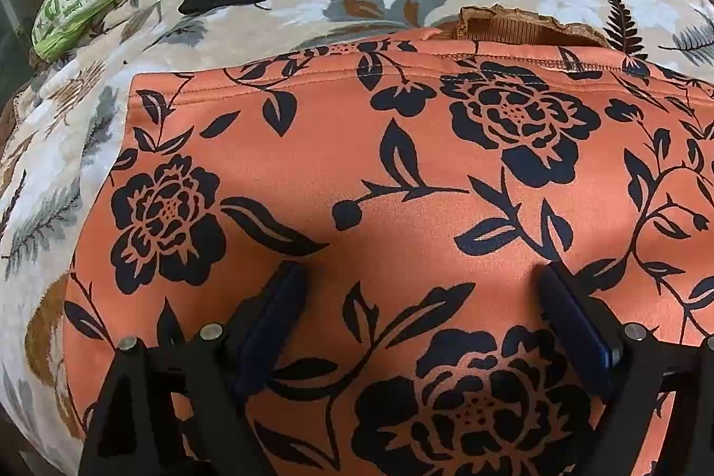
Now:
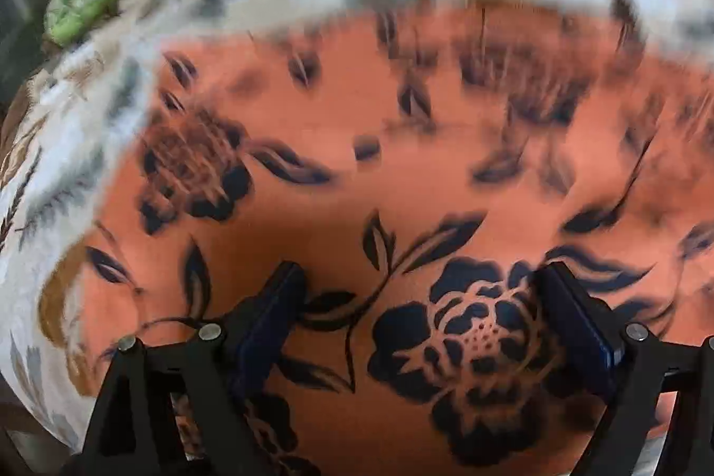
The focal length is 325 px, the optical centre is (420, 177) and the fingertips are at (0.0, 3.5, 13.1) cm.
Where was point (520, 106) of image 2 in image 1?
[515, 157]
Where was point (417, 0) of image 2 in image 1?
[404, 30]
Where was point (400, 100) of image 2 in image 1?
[383, 157]
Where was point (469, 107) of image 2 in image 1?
[459, 163]
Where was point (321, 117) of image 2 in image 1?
[298, 173]
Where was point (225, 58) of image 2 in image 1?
[199, 97]
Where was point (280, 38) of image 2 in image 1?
[256, 77]
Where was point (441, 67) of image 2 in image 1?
[428, 116]
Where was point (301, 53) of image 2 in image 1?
[278, 95]
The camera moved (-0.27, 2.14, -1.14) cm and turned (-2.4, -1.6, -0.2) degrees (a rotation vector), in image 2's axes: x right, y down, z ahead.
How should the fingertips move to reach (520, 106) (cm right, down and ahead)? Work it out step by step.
Same point in image 1: (515, 157)
Lens distortion: too large to triangulate
Estimated depth ≈ 14.2 cm
Right of the camera ≈ 4.6 cm
Down from the camera ≈ -3.3 cm
Offset = (right, down, depth) - fingertips = (4.6, -3.3, 14.2) - (0.0, 3.5, 13.1) = (4.6, -6.8, 1.1) cm
Between the fingers? no
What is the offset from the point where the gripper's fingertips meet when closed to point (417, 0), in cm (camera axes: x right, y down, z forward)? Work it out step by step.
Same point in image 1: (404, 30)
Lens distortion: too large to triangulate
Estimated depth ≈ 25.9 cm
Right of the camera ≈ -0.3 cm
Down from the camera ≈ -15.8 cm
Offset = (right, down, depth) - fingertips = (-0.3, -15.8, 25.9) - (0.0, 3.5, 13.1) = (-0.3, -19.3, 12.8) cm
Between the fingers? no
